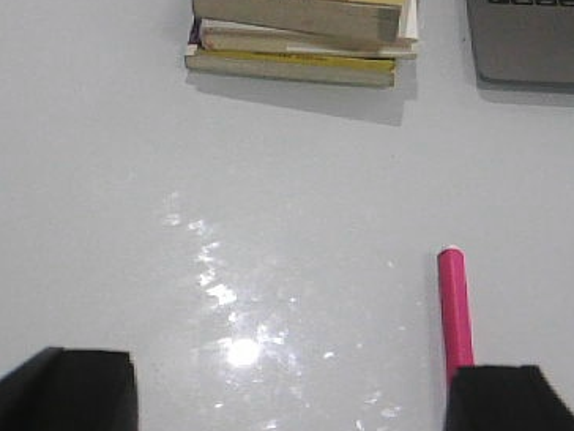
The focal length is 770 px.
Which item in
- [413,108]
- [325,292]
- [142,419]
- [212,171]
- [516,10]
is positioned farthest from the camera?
[516,10]

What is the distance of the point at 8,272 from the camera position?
45.7 centimetres

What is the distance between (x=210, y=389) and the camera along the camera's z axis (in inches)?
16.19

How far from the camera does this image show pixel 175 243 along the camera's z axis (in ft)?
1.55

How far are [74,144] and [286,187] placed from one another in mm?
146

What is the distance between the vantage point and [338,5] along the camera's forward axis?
1.726 ft

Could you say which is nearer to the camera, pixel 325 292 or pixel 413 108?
pixel 325 292

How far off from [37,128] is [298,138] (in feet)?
0.58

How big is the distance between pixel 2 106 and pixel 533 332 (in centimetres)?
38.2

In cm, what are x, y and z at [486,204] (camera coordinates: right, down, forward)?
(12.9, -0.7, 49.8)

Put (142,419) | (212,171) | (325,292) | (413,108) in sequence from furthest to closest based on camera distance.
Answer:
(413,108), (212,171), (325,292), (142,419)

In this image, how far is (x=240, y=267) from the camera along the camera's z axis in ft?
1.52

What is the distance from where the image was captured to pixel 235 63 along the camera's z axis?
22.25 inches

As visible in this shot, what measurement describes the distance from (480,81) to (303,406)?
29.5cm

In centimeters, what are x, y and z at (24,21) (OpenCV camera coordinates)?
(-20.2, -14.9, 60.7)

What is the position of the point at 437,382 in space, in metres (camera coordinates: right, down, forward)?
(0.082, 0.090, 0.416)

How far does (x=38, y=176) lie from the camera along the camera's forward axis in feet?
1.66

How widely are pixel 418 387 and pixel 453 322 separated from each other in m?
0.04

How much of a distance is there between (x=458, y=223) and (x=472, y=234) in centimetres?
1.2

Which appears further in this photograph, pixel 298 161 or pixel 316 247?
pixel 298 161

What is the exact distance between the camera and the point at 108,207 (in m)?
0.49

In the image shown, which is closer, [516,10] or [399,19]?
[399,19]

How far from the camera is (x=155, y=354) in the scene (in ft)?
1.39
